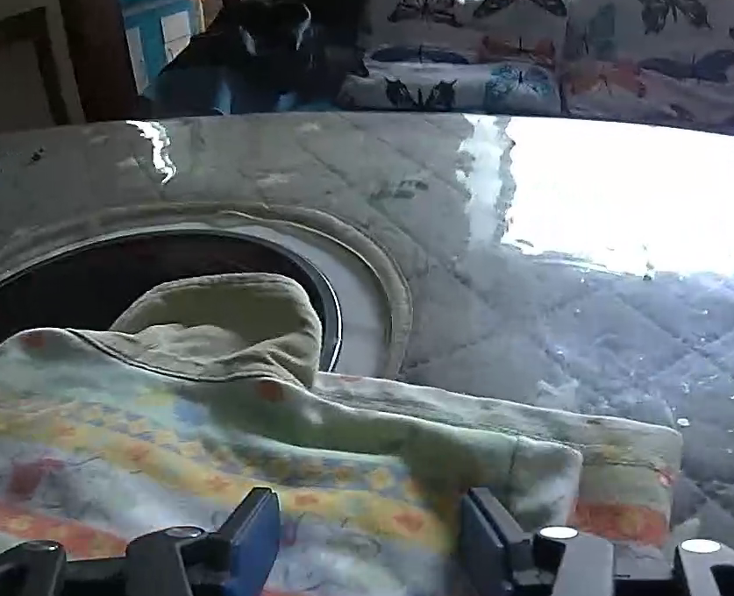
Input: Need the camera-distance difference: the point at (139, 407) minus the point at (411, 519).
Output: Close to 4.8 cm.
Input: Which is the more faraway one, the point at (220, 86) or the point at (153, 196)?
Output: The more distant is the point at (220, 86).
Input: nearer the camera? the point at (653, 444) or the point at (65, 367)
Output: Going with the point at (653, 444).
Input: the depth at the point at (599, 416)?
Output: Somewhere near 19.6 cm.
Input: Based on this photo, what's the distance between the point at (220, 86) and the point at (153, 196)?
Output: Approximately 110.1 cm.
